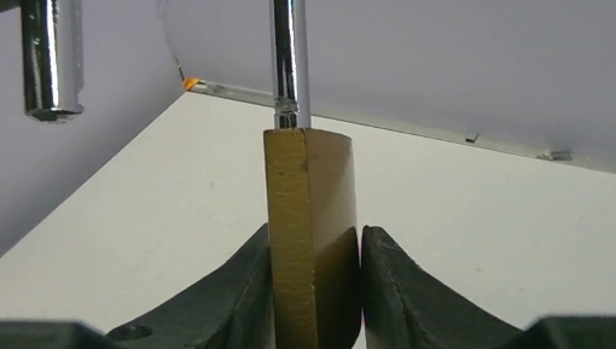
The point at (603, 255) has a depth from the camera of 0.555 metres.
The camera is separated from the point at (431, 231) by 0.618 metres.
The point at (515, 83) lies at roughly 0.673 metres from the camera.
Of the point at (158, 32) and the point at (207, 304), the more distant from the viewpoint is the point at (158, 32).
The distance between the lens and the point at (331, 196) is 0.117 metres.
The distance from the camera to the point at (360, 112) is 0.838 metres.
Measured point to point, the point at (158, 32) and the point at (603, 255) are 0.760 metres apart.
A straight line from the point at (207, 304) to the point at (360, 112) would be 0.767 metres long.
